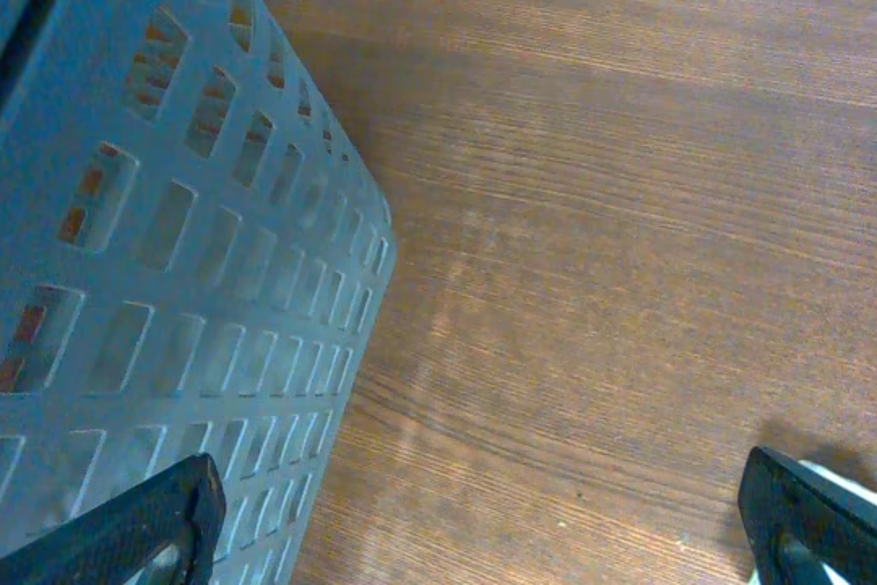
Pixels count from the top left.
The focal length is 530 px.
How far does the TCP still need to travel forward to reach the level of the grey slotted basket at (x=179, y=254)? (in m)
0.077
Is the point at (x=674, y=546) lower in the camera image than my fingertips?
yes
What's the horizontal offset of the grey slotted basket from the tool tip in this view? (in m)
left by 0.093
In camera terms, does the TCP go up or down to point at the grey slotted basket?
up
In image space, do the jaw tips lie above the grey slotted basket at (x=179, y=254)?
no
